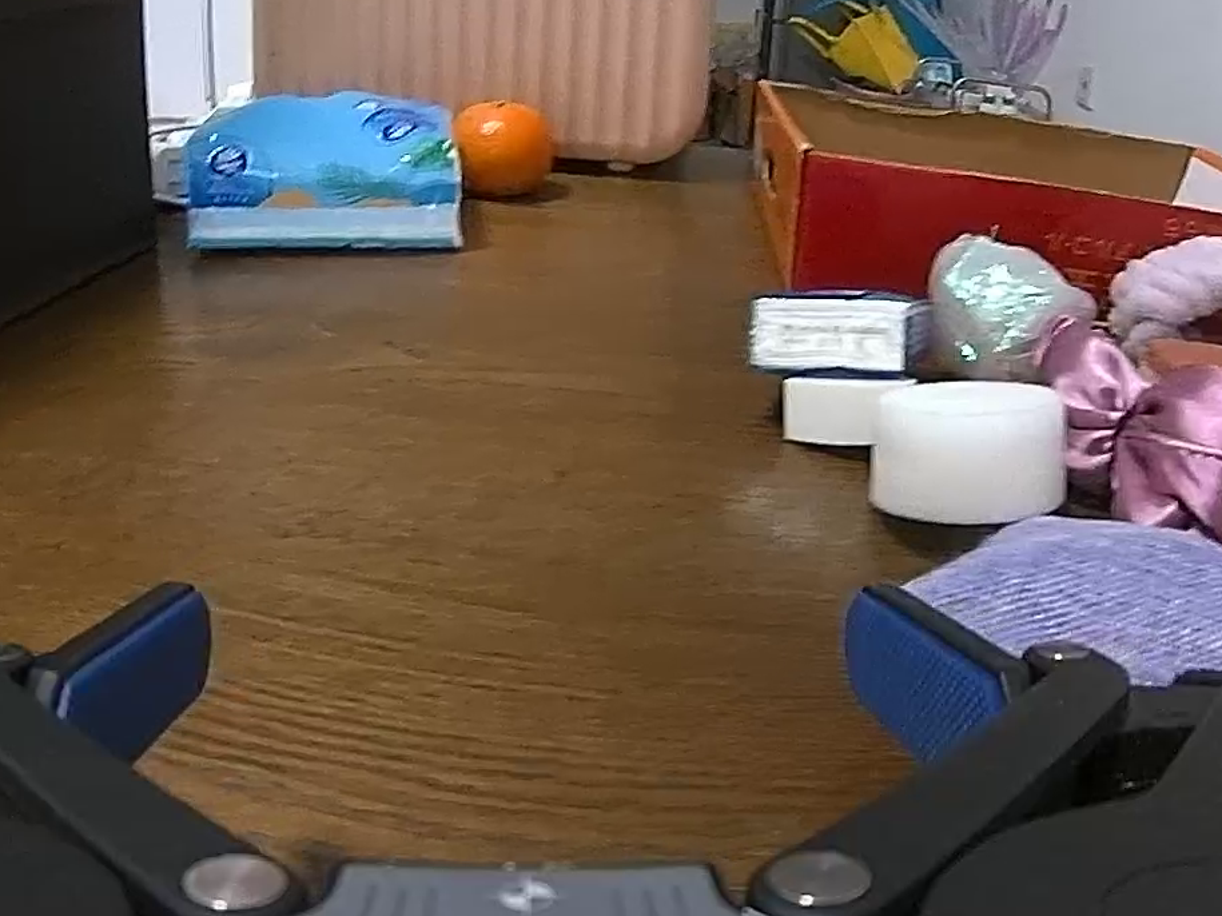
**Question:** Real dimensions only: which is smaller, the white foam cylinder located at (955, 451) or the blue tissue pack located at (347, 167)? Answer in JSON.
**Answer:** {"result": "white foam cylinder"}

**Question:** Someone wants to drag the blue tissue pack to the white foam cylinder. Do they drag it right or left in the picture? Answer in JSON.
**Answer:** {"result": "right"}

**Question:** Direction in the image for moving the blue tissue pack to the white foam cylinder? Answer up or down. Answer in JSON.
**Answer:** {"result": "down"}

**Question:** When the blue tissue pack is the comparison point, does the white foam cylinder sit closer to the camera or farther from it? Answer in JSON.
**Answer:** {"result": "closer"}

